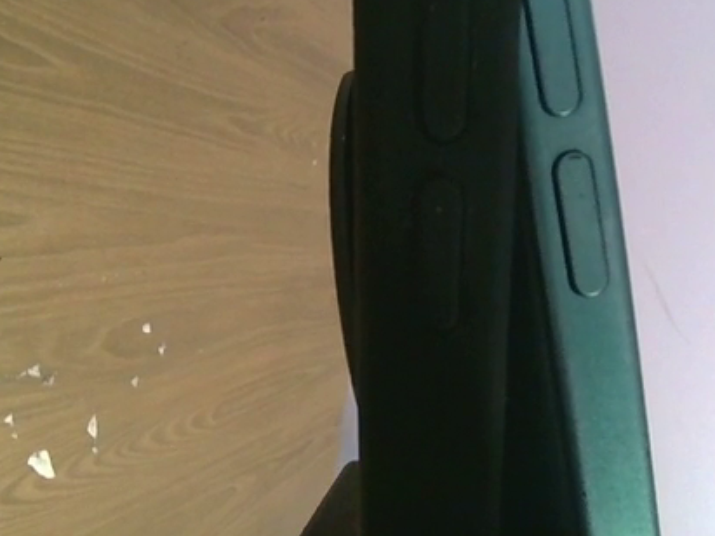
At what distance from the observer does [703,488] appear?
67.9 centimetres

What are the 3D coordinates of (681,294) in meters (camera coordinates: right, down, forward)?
(0.334, 0.028, 0.678)

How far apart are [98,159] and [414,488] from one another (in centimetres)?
33.5

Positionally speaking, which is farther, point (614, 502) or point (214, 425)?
point (214, 425)

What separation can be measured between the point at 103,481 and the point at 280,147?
0.842 ft

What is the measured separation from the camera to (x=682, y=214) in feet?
2.210

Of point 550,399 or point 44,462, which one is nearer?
point 550,399

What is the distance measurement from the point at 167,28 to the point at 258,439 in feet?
1.087

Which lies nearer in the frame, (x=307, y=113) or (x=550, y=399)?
(x=550, y=399)

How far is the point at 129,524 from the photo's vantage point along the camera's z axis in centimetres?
43.1

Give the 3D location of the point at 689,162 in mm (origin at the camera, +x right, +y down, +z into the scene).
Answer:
(340, -108, 669)

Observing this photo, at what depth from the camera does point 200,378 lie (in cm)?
47.7

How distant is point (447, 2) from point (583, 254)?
0.089ft

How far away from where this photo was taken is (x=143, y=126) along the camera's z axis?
1.245 ft

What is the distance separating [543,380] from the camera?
63 millimetres

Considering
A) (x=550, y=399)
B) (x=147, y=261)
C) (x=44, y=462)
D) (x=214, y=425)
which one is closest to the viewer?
(x=550, y=399)

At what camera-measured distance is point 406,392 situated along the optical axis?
53 millimetres

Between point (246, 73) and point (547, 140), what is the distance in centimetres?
42.6

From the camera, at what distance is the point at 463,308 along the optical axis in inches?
2.01

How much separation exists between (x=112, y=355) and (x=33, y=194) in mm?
107

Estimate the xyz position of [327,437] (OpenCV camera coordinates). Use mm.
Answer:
(-29, 176, 717)

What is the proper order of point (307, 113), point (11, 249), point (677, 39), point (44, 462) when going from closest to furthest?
point (11, 249)
point (44, 462)
point (307, 113)
point (677, 39)

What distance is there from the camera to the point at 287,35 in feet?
1.640
